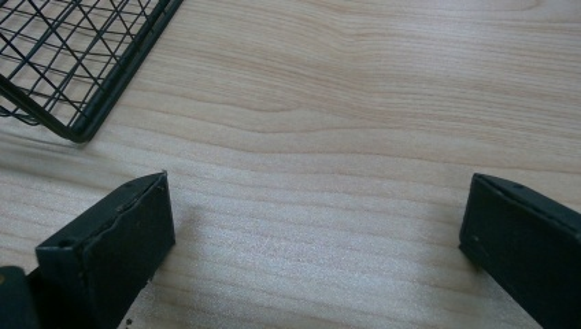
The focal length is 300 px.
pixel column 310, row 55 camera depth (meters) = 0.13
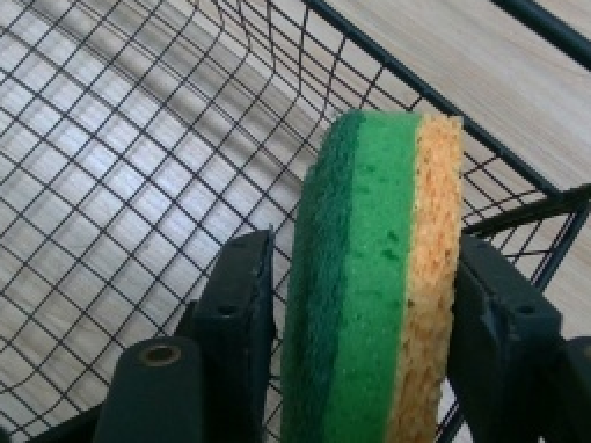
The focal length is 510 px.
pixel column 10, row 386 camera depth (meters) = 0.17
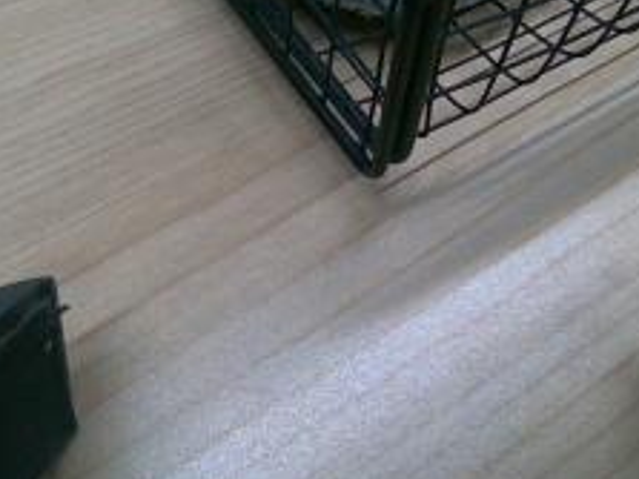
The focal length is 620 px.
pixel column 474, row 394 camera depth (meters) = 0.10
